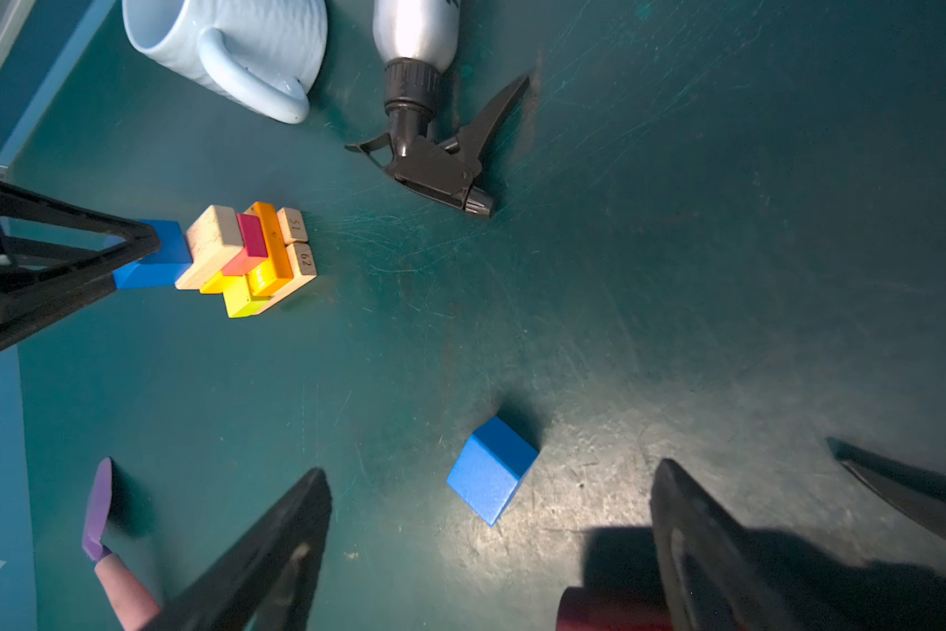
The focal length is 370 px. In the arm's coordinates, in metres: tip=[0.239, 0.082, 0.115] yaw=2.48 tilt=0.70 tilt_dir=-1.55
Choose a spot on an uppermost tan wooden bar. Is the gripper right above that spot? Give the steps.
Uppermost tan wooden bar: at (214, 244)
Spot straight below the gripper: (573, 390)
Offset right in the picture ≈ -0.210 m
Offset up in the picture ≈ 0.076 m
Picture right, in the arm's axes = (cos(yaw), sin(yaw)) = (cos(2.48), sin(2.48)) = (-0.789, 0.614)
Picture up, in the arm's axes = (-sin(yaw), cos(yaw)) = (-0.614, -0.789)
Move = offset right · picture right + offset up · picture up = -0.210 · (-0.789, 0.614) + 0.076 · (-0.614, -0.789) = (0.119, -0.189) m
New position = tip + move = (0.239, 0.082) + (0.119, -0.189) = (0.358, -0.107) m
Distance to move = √(0.119² + (-0.189)²) = 0.223 m
Lined up (within 0.02 m)? 0.223 ≥ 0.02, so no
